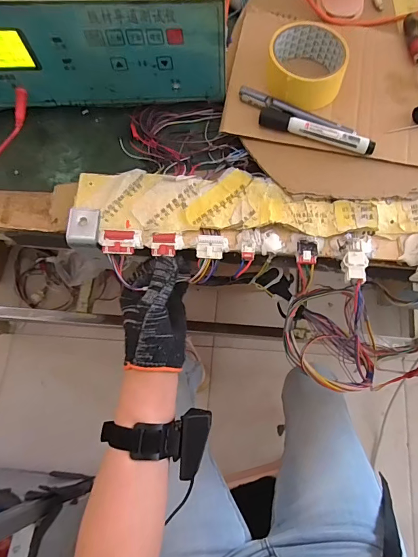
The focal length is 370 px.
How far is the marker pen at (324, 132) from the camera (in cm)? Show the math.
Edges: (258, 115), (374, 148)
Physical size across the view ≈ 13.6 cm
Size in pixels = √((374 - 258)² + (148 - 115)²) = 121 px
Distance = focal length × physical size / size in pixels = 370 × 13.6 / 121 = 41.6 cm
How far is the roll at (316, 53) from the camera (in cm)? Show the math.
Edges: (309, 21), (309, 111)
Physical size across the view ≈ 10.5 cm
Size in pixels = 111 - 21 = 90 px
Distance = focal length × physical size / size in pixels = 370 × 10.5 / 90 = 43.2 cm
